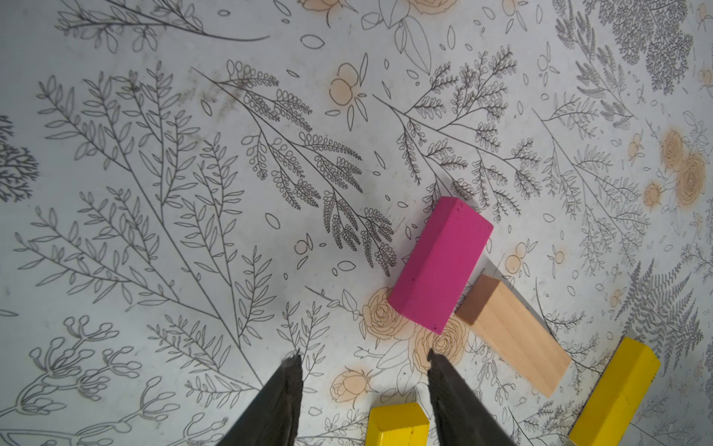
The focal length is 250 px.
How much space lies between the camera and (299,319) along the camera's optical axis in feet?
0.387

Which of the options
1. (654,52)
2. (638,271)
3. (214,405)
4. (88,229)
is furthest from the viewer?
(638,271)

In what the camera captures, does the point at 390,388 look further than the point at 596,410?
No

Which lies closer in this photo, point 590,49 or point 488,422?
point 488,422

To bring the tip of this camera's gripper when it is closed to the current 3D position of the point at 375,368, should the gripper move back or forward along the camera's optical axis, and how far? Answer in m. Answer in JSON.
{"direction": "forward", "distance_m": 0.039}

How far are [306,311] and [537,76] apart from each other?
17.9 cm

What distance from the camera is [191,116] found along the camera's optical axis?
0.095 m

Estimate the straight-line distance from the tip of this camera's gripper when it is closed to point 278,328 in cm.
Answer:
4.2

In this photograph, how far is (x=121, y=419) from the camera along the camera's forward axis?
0.326ft

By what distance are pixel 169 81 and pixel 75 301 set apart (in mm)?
82

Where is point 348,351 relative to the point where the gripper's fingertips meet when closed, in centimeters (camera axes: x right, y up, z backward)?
(-0.5, -1.1, -3.3)

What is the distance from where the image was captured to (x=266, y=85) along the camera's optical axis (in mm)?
102

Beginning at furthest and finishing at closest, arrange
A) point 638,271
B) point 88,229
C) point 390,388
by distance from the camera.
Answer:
point 638,271 → point 390,388 → point 88,229

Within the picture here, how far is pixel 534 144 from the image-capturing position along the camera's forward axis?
0.153 metres

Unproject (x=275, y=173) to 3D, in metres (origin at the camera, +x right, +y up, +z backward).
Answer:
(-0.036, 0.020, -0.107)

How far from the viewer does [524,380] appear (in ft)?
0.569

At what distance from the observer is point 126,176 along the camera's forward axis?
0.298ft

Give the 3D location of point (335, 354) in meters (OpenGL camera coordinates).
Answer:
(-0.012, -0.061, -0.126)

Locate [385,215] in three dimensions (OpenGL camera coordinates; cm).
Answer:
(1.4, 0.4, -12.6)

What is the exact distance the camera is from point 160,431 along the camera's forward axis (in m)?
0.104

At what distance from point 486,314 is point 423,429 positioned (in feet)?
0.216

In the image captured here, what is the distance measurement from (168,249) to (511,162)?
17.8 centimetres

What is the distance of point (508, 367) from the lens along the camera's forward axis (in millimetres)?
167

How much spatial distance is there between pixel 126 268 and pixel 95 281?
0.41 inches

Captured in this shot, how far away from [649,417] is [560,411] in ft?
0.438

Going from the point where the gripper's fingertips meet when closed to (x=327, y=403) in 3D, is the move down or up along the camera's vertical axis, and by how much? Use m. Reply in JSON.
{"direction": "down", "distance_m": 0.036}

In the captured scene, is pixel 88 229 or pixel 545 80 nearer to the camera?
pixel 88 229
